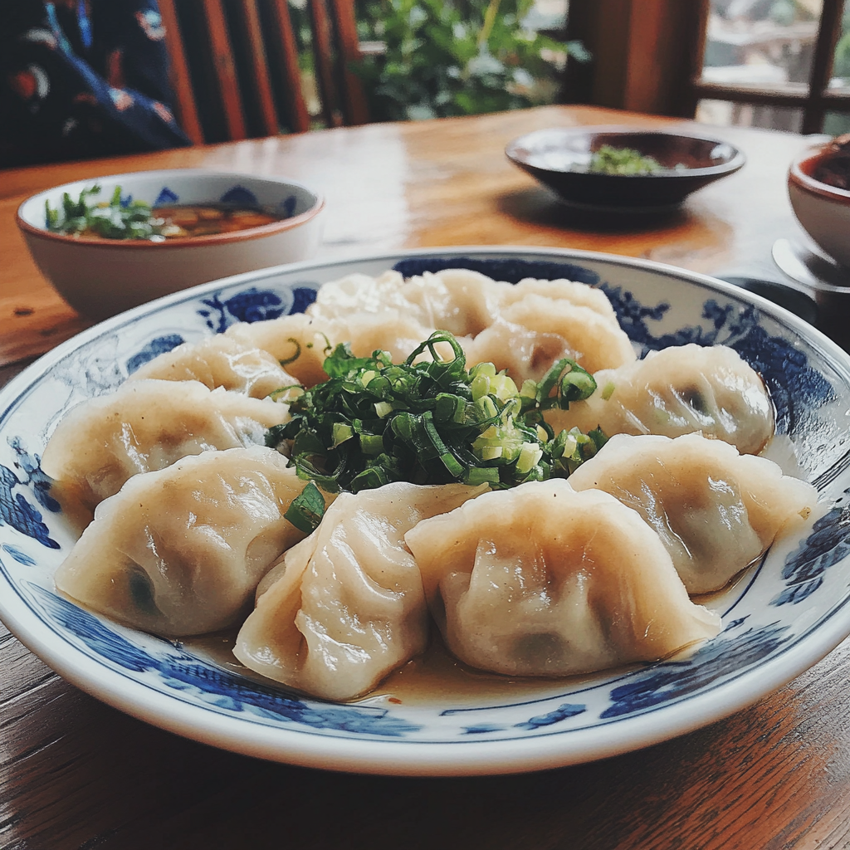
<question>I want to know how far the pleated dumpling wrapper at column 553, row 583 is from the camera.</question>
<answer>327 mm</answer>
<question>Need depth of the chopped green onion garnish at column 429, row 421 from the camera.</question>
<answer>352 mm</answer>
<question>What's the distance to pixel column 637, row 545 from the camera position?</question>
<answer>317 mm</answer>
<question>i need the depth for pixel column 228, row 534</question>
<answer>339 mm</answer>
<question>what is distance of pixel column 142, row 510 to the camera</question>
<answer>337 mm</answer>
<question>Please determine how far apart the pleated dumpling wrapper at column 553, row 583 and the chopped green onion garnish at column 429, row 421 are.</question>
<answer>59 mm</answer>
<question>So how far away from us is pixel column 73, row 713 in this picture?</question>
<answer>308 mm</answer>
<question>How far is it from pixel column 142, row 510 over to pixel column 637, row 545?</question>
<answer>132 mm</answer>
